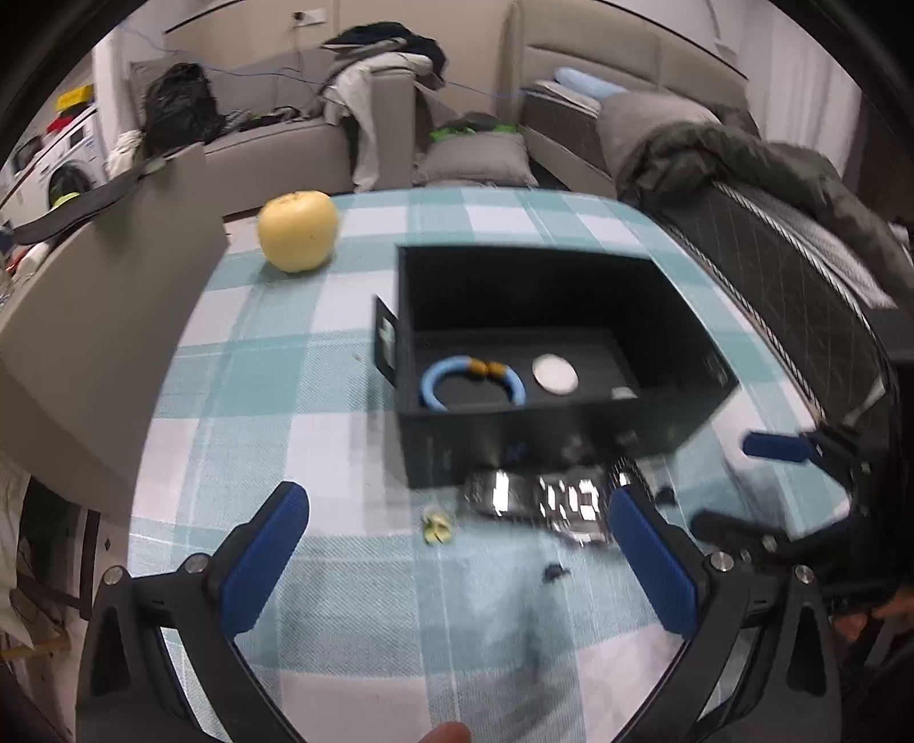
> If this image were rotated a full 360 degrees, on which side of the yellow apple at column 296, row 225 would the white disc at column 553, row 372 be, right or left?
right
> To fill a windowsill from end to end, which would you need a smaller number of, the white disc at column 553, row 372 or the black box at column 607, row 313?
the black box
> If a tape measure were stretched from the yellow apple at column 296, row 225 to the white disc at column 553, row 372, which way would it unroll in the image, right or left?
right
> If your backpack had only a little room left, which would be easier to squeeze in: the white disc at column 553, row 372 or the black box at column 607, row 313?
the white disc
